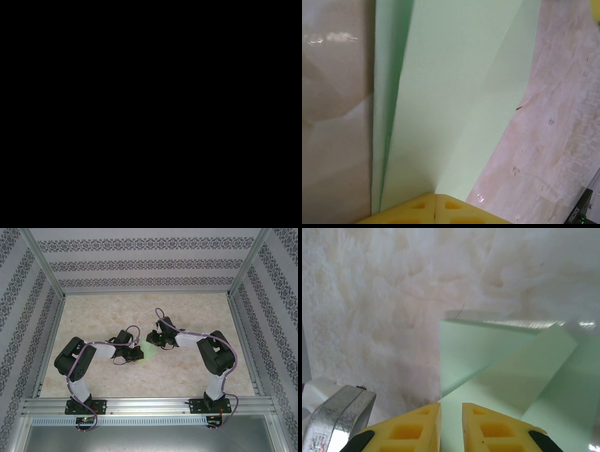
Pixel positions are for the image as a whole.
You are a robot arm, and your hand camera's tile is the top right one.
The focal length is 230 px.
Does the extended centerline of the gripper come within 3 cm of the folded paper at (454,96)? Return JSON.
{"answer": false}
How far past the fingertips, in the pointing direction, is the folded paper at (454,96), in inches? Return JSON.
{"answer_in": 0.4}
